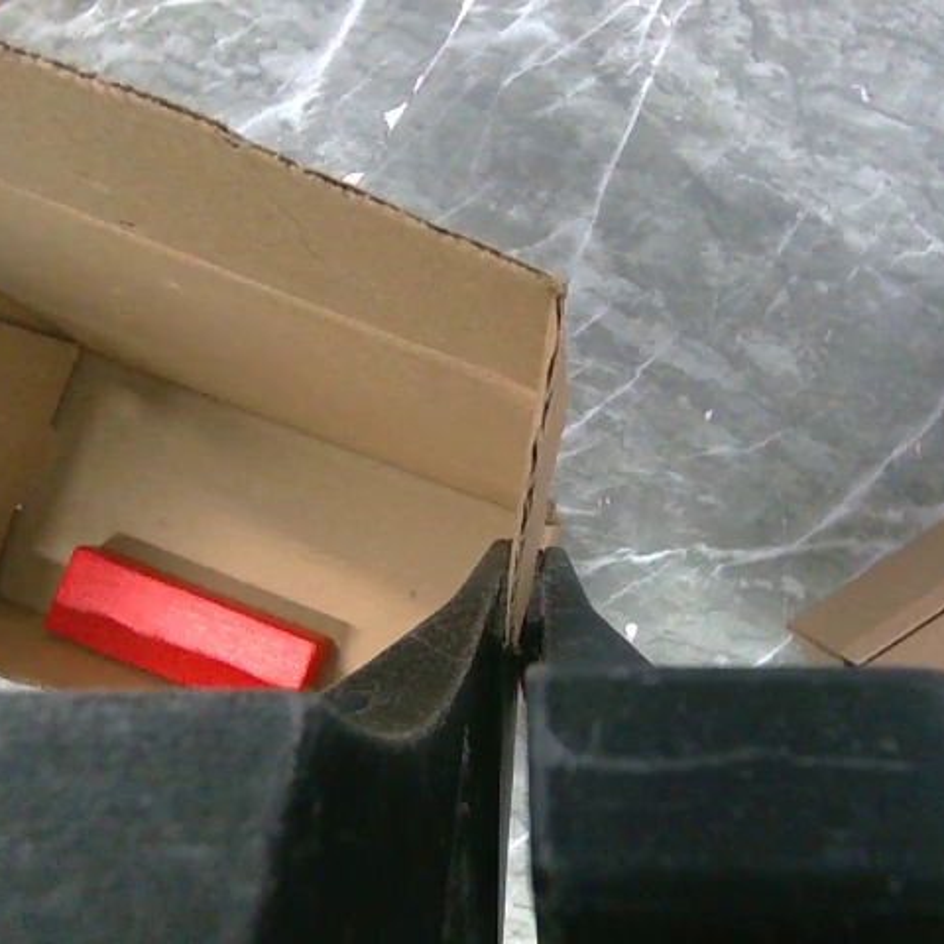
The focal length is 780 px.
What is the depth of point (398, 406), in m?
0.181
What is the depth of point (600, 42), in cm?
26.8
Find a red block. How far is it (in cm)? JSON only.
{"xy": [126, 610], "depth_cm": 24.5}
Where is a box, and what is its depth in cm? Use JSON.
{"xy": [223, 364], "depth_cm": 20.7}
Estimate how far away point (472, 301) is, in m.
0.113
